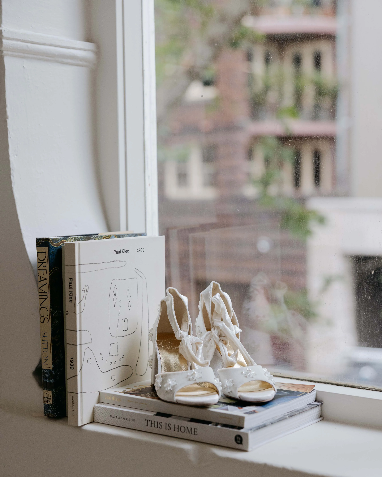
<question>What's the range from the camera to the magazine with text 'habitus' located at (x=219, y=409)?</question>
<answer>0.931 m.</answer>
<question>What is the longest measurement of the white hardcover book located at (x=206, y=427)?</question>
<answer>0.280 m.</answer>
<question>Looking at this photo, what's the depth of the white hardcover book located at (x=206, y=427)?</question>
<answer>0.926 m.</answer>
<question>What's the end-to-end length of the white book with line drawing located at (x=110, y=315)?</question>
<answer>0.256 m.</answer>
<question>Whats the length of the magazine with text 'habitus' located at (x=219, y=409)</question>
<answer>0.268 m.</answer>
